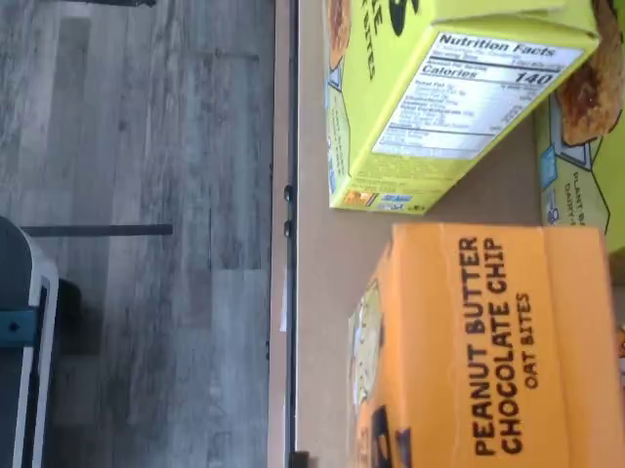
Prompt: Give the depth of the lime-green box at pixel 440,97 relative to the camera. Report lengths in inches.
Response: The lime-green box at pixel 440,97 sits about 7.3 inches away.

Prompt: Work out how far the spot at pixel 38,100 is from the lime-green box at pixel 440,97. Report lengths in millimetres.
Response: 1058 millimetres

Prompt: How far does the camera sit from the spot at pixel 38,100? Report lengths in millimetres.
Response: I'd estimate 1066 millimetres.

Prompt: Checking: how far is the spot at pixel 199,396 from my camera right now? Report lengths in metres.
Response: That's 0.945 metres.

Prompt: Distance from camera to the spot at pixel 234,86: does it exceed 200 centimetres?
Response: no

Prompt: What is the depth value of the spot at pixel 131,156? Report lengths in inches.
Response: Roughly 41.4 inches from the viewpoint.

